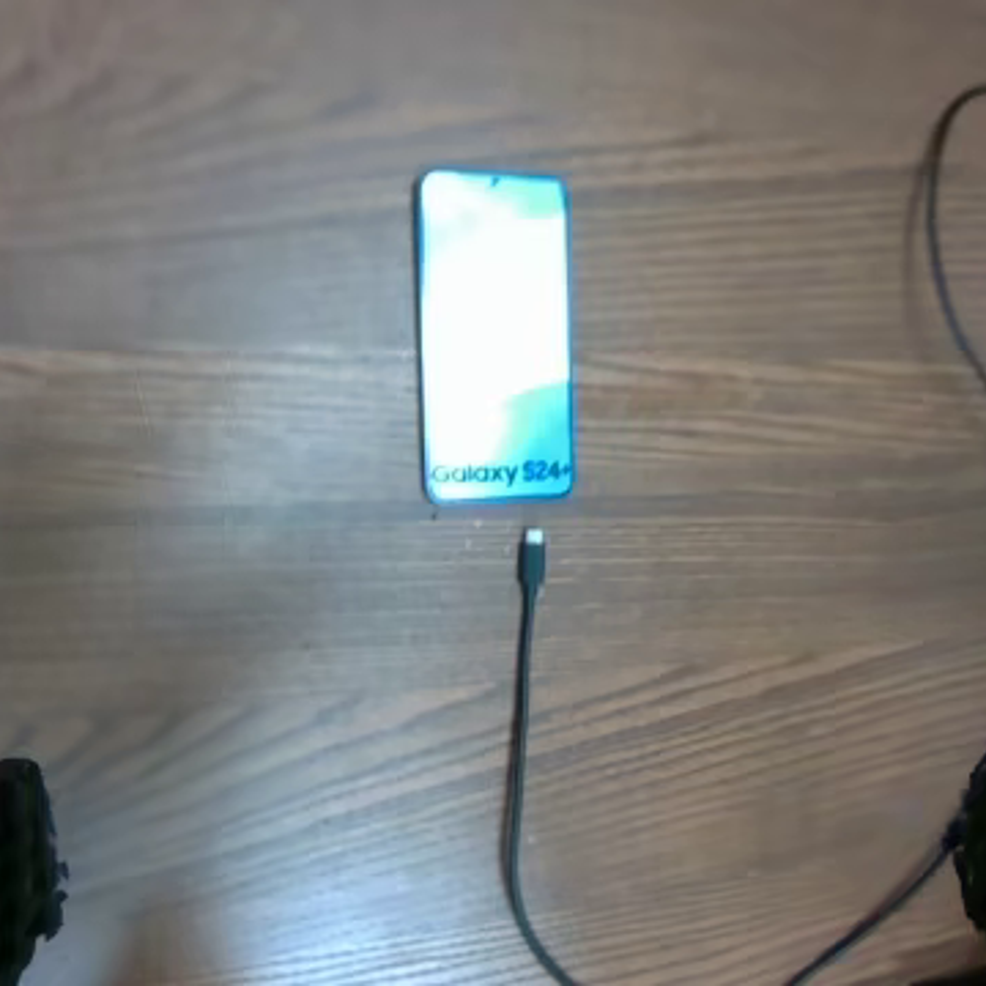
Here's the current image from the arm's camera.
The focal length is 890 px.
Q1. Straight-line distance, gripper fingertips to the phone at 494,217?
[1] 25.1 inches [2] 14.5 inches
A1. 2

